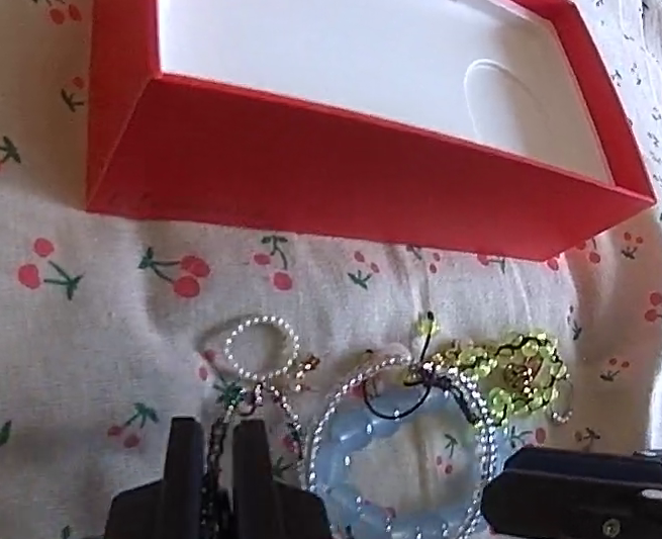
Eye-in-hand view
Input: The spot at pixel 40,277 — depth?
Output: Approximately 12.9 centimeters
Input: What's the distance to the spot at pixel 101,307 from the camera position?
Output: Approximately 13.6 centimeters
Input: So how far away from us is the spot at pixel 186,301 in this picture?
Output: Approximately 15.2 centimeters
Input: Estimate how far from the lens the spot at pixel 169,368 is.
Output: Approximately 14.3 centimeters
